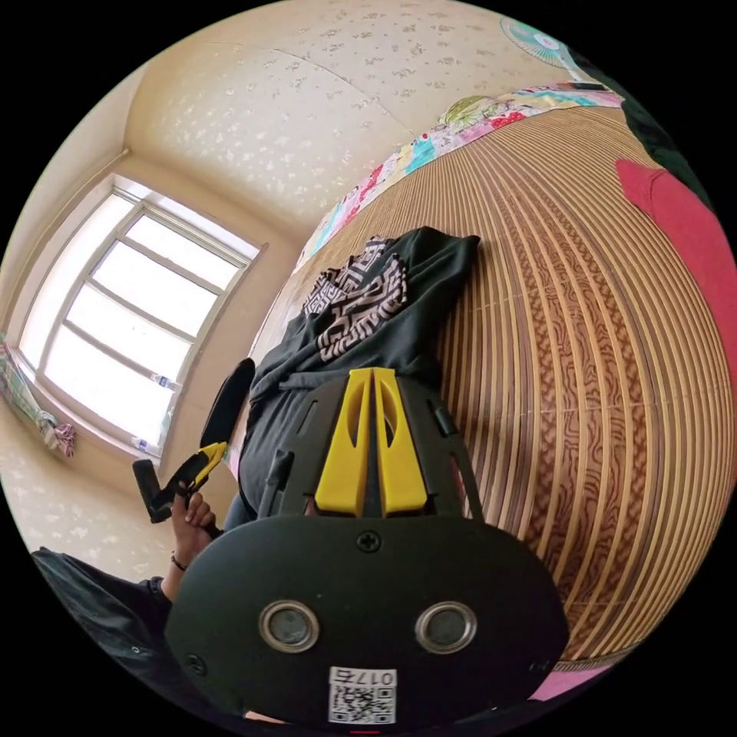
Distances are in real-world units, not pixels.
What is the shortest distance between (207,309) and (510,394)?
1856 millimetres

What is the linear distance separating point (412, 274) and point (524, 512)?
222 millimetres

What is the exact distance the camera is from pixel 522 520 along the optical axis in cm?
7.5

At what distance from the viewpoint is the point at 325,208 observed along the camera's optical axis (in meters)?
1.241

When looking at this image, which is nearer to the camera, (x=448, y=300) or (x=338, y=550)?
(x=338, y=550)

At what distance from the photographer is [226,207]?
120.5 centimetres

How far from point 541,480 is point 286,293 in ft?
3.210

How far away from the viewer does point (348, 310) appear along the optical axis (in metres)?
0.237

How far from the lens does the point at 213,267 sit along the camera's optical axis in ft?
4.453

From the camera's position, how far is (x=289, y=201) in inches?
47.69

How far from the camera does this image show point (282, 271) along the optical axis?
1.503 meters

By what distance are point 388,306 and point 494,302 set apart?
0.095m

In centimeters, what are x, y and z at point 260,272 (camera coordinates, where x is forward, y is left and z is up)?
(140.4, 81.9, 78.7)

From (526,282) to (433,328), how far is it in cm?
8.3

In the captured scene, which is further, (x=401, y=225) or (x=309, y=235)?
(x=309, y=235)

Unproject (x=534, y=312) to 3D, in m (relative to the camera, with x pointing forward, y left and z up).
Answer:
(0.113, -0.110, 0.042)

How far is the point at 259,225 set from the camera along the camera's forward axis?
1.393 meters

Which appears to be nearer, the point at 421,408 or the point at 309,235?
the point at 421,408

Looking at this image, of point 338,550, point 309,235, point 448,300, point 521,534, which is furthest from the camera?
point 309,235

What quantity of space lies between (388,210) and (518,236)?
0.370 metres

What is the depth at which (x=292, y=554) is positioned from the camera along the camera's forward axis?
0.129 feet

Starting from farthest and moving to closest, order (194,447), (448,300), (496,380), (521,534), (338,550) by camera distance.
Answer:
(194,447) > (448,300) > (496,380) > (521,534) > (338,550)

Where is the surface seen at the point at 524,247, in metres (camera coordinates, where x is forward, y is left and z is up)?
(0.132, -0.132, 0.108)
